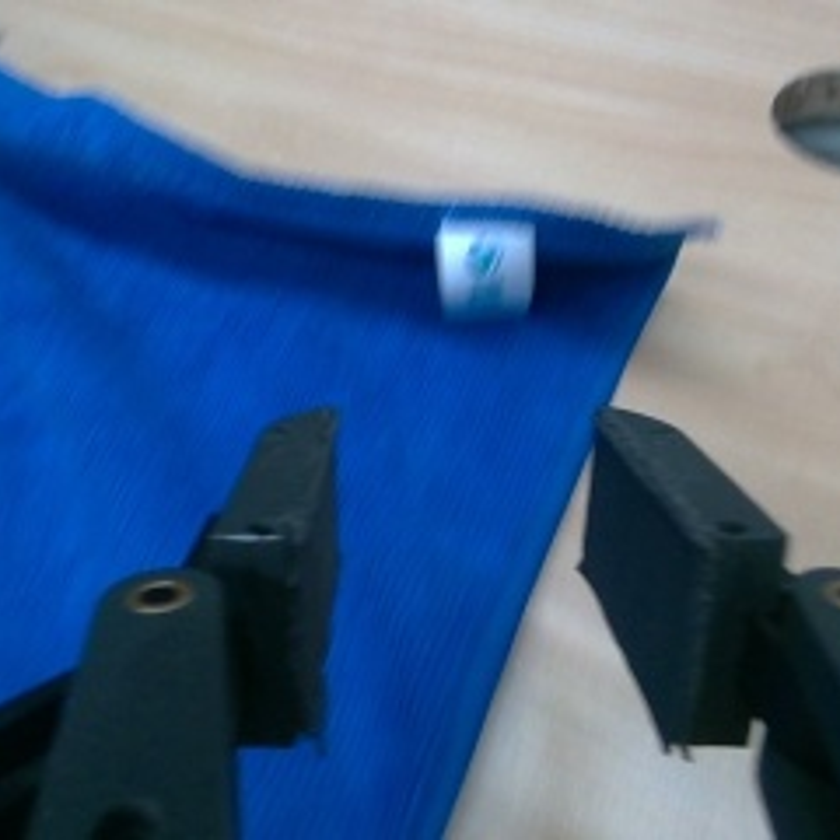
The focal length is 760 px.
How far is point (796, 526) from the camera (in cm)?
15.9
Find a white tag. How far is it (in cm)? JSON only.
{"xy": [488, 250], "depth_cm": 17.3}
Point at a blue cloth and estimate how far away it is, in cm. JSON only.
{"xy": [1, 313], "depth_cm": 20.5}
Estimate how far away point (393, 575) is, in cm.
15.9
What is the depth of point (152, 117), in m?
0.252
